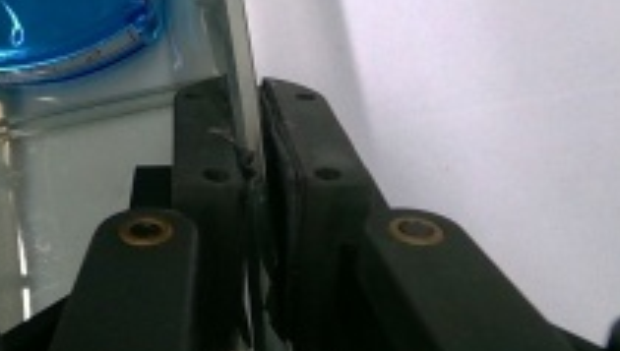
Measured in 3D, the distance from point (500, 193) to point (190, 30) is 6.2 centimetres.
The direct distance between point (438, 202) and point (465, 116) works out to 1.6 centimetres.
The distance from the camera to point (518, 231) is 11.5 centimetres.
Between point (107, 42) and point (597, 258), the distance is 8.8 centimetres.
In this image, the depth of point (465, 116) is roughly 11.8 centimetres.
